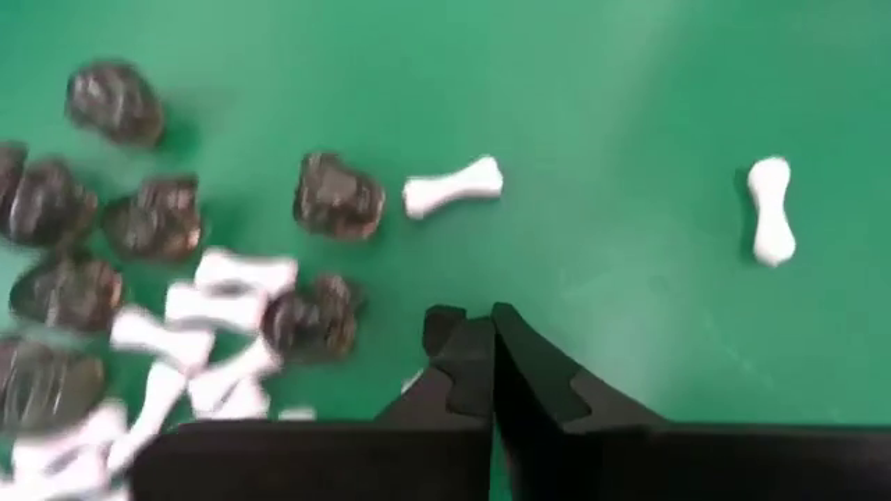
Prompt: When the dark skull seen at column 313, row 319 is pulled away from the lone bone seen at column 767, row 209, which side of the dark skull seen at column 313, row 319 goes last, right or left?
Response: right

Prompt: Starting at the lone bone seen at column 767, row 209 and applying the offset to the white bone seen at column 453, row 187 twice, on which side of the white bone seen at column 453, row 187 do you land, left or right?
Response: left

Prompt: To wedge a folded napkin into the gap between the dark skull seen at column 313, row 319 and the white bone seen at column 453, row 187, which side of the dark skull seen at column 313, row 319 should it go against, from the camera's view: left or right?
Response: right

